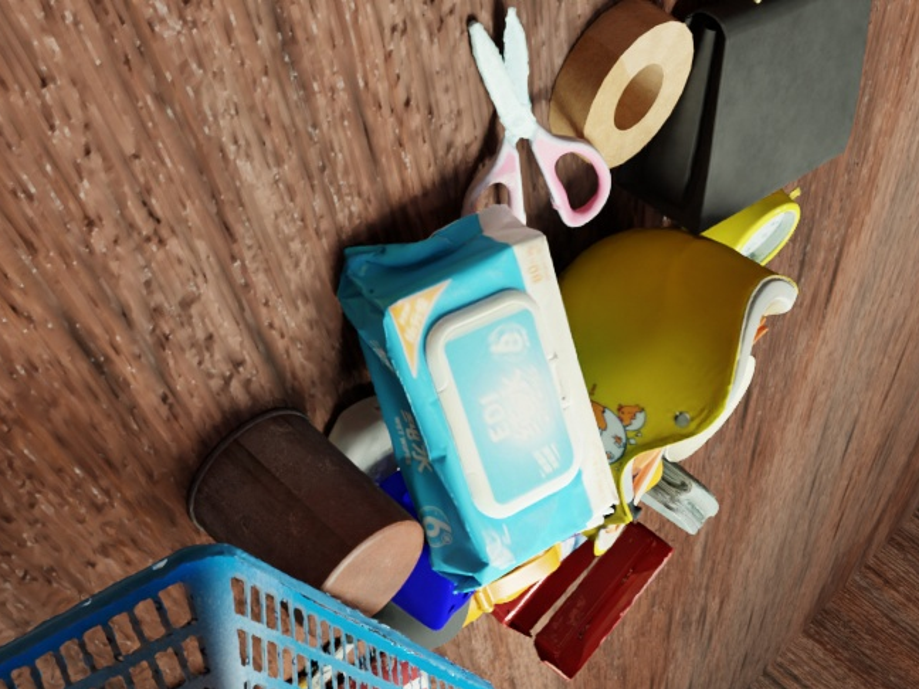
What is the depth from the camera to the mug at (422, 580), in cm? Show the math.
Edges: (382, 487), (462, 628)
Actual size across the line of sight ≈ 11.3 cm
Size in the image = √((462 − 382)² + (628 − 487)²) = 162 px
Focal length ≈ 1300 px
Distance = focal length × actual size / size in the image = 1300 × 11.3 / 162 = 90.7 cm
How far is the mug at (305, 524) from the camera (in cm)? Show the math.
Edges: (219, 442), (389, 600)
Actual size across the line of sight ≈ 13.4 cm
Size in the image = √((389 − 219)² + (600 − 442)²) = 232 px
Distance = focal length × actual size / size in the image = 1300 × 13.4 / 232 = 75.1 cm
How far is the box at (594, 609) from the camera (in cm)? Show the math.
Edges: (653, 531), (537, 655)
Actual size across the line of sight ≈ 15.6 cm
Size in the image = √((653 − 537)² + (655 − 531)²) = 170 px
Distance = focal length × actual size / size in the image = 1300 × 15.6 / 170 = 119.3 cm
